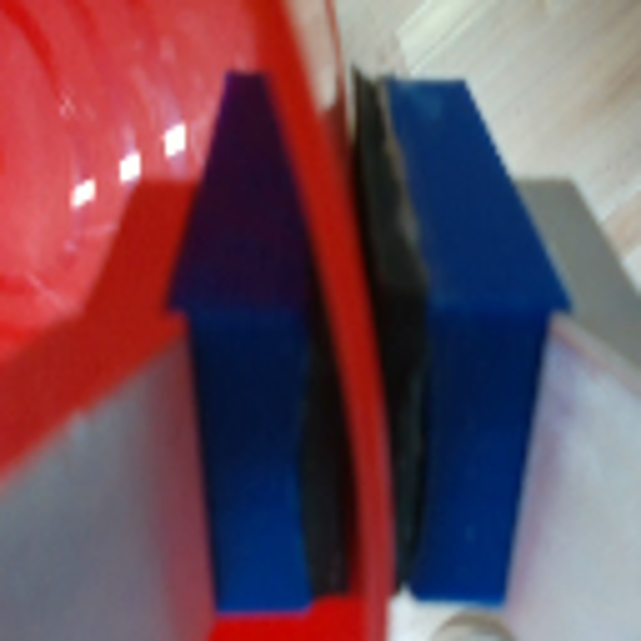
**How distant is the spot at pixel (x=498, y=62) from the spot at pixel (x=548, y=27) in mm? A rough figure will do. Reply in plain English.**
The distance from the spot at pixel (x=548, y=27) to the spot at pixel (x=498, y=62) is 46 mm.

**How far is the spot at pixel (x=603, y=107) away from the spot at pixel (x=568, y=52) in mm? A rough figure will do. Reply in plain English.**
As the crow flies, the spot at pixel (x=603, y=107) to the spot at pixel (x=568, y=52) is 49 mm.

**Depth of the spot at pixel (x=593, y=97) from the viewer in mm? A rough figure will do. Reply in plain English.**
The range from the camera to the spot at pixel (x=593, y=97) is 551 mm.

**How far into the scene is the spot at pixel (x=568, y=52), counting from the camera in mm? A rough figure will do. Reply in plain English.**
The range from the camera to the spot at pixel (x=568, y=52) is 545 mm.

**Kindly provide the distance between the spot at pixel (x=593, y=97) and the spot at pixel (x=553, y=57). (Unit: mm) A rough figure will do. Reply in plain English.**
Measured point to point, the spot at pixel (x=593, y=97) and the spot at pixel (x=553, y=57) are 45 mm apart.

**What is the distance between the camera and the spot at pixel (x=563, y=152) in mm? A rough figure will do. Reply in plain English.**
The spot at pixel (x=563, y=152) appears at a camera distance of 561 mm.

